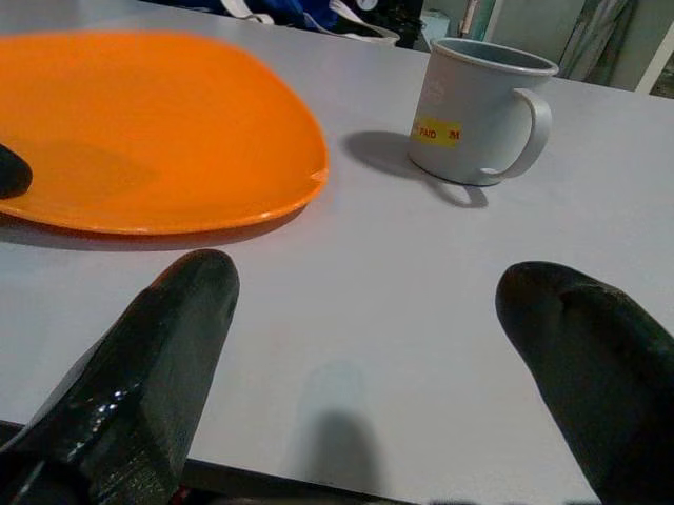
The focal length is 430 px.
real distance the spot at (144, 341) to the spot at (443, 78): 24.2 centimetres.
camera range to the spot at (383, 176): 26.9 centimetres.
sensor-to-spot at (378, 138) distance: 32.2 centimetres.
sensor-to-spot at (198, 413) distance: 8.1 centimetres.
